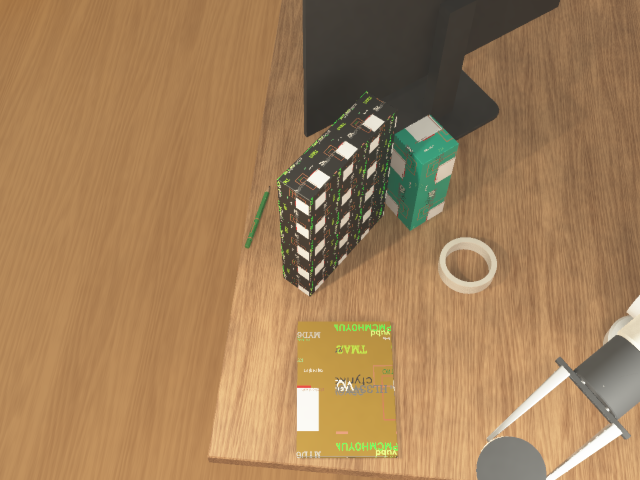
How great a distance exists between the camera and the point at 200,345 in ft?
7.112

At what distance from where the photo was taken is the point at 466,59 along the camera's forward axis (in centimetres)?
161.0

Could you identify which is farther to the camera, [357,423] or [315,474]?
[315,474]

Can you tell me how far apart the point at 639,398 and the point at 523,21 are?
0.884m

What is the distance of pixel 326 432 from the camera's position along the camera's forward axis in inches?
47.50

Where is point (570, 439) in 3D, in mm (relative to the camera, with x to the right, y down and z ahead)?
(372, 296, 1214)

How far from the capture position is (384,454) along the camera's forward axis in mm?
1190

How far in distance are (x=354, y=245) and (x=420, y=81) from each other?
0.390 m

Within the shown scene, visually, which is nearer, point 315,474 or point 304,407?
point 304,407

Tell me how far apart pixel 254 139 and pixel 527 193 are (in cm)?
124.5

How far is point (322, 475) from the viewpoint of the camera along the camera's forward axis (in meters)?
1.992

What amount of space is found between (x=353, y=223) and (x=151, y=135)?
1.389 m

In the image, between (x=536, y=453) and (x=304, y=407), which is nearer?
(x=536, y=453)

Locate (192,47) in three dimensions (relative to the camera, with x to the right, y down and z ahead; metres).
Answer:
(-0.426, -0.643, 2.728)

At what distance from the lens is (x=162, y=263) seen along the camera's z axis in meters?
2.297

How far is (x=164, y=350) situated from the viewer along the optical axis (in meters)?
2.160

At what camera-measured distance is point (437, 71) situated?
1.398 meters
